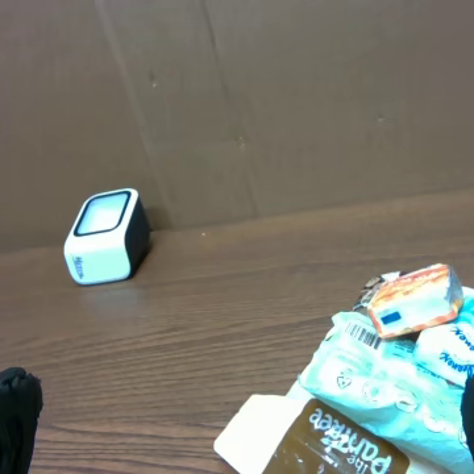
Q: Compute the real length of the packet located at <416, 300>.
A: 5.7 cm.
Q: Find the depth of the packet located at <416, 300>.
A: 25.7 cm.
